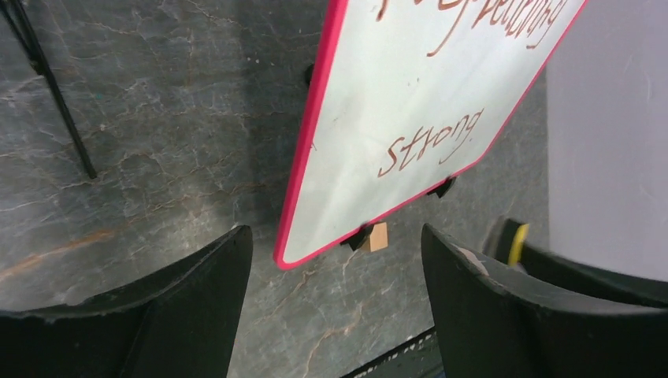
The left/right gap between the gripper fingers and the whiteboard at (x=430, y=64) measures 2.3 inches to the right.
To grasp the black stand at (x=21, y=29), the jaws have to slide left.
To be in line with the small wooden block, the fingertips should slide 1.5 inches to the right.
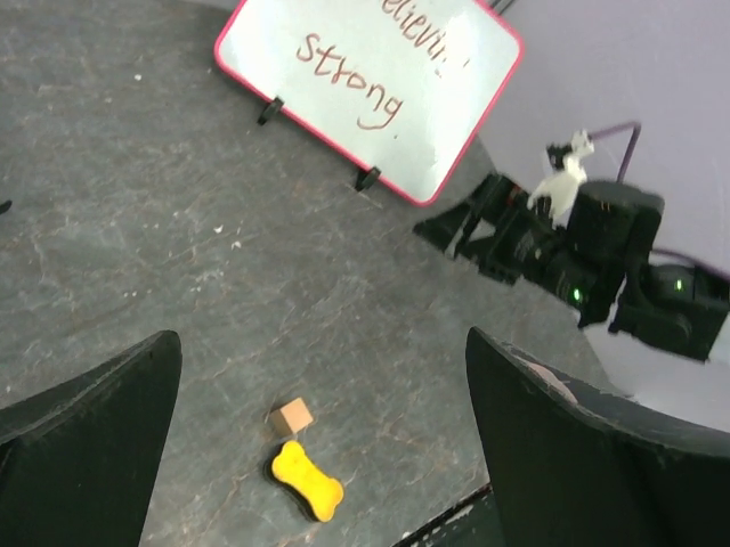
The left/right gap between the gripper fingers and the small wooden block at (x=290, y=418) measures 1.2 inches to the left.
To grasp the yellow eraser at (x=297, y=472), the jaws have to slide left.
